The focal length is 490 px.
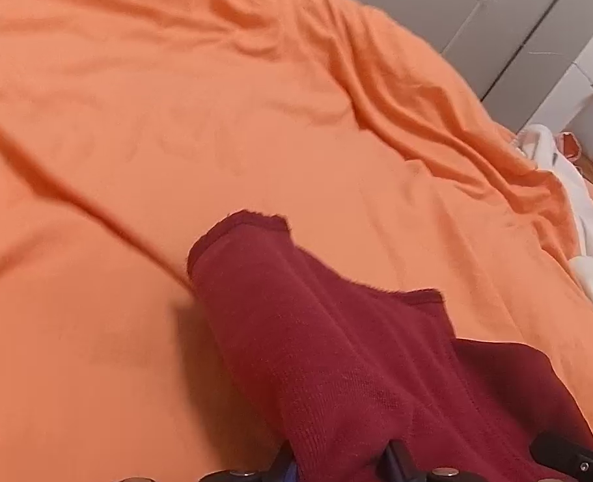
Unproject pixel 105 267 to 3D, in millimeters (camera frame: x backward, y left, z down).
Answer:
(-246, 102, 11)

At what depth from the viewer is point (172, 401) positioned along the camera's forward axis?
20.4cm

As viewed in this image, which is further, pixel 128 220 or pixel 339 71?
pixel 339 71

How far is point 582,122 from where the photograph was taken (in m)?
1.354

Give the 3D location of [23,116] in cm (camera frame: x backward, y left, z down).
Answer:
(-30.4, 19.6, -9.7)

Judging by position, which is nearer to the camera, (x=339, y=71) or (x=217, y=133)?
(x=217, y=133)

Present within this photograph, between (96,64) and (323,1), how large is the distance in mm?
463

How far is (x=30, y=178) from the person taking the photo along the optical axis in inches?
10.72

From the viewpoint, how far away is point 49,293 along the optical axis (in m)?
0.217

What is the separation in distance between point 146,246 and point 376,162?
0.382m

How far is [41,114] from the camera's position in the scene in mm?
323

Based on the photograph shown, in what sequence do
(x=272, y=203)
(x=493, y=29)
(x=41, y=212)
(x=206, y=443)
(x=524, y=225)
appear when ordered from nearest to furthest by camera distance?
(x=206, y=443), (x=41, y=212), (x=272, y=203), (x=524, y=225), (x=493, y=29)

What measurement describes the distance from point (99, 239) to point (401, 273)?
251 mm

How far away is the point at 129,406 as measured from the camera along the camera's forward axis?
0.627 ft

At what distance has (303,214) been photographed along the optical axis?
398mm

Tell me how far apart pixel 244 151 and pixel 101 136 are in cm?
13.4

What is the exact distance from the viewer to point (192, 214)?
322 mm

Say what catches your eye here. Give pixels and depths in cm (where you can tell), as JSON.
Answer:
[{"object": "orange bedspread", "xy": [46, 146], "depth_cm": 29.1}, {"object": "red garment", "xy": [339, 356]}]
